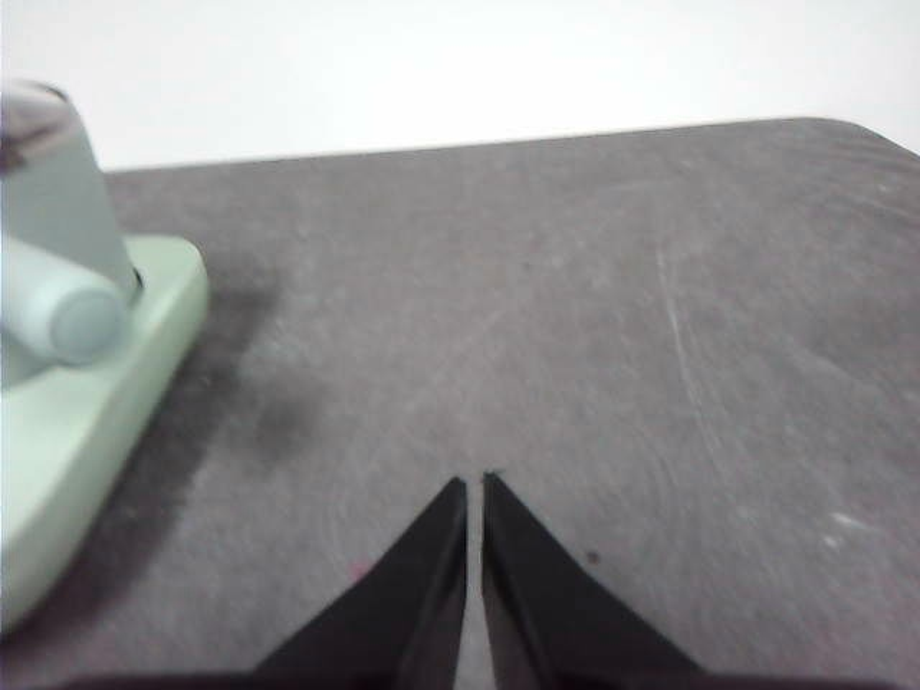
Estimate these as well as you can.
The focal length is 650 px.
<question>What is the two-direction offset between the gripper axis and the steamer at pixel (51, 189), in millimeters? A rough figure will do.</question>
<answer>left by 171, up by 35</answer>
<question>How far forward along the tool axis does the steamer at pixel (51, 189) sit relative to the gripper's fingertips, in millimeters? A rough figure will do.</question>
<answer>164</answer>
